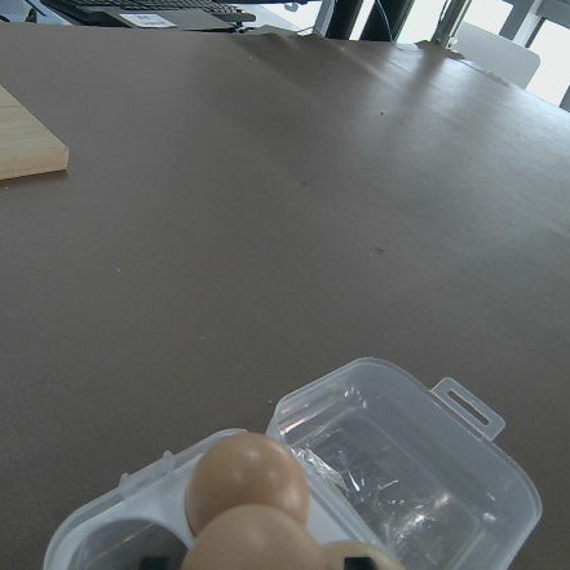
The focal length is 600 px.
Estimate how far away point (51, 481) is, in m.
0.235
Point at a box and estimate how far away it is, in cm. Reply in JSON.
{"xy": [409, 473], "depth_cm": 28.4}
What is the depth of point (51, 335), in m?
0.296
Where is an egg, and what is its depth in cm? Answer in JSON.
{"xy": [247, 469], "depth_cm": 19.7}
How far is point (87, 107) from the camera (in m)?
0.510
